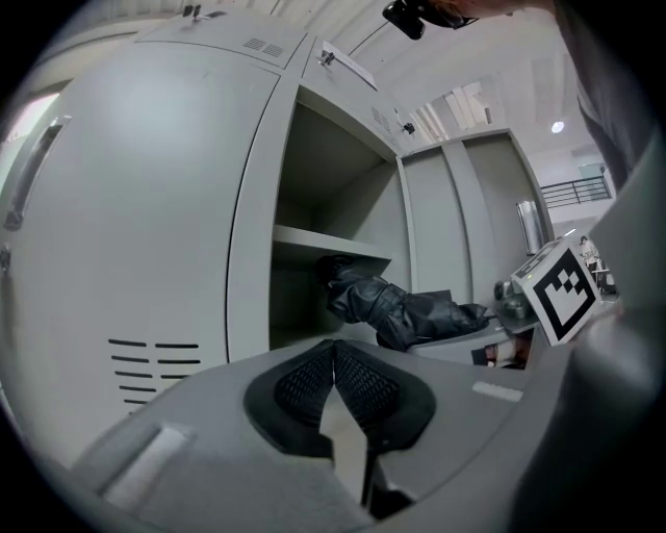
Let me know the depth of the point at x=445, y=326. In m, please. 0.13 m
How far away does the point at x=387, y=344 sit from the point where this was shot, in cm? 16 cm
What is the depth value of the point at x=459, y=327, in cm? 12 cm
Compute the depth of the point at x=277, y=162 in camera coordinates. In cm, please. 12 cm
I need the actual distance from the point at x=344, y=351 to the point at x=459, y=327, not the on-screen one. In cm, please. 12 cm
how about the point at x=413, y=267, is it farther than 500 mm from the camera No
